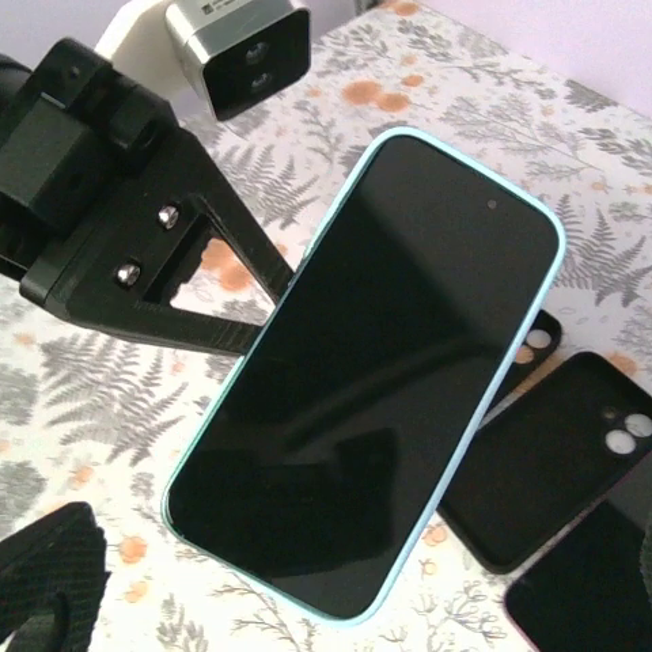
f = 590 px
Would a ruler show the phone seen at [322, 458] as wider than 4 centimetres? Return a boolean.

True

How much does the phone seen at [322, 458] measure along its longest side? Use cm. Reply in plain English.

close to 15.0 centimetres

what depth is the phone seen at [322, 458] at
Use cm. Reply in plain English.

Approximately 17.5 centimetres.

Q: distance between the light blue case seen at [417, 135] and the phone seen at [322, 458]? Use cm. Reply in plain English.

~11.0 centimetres

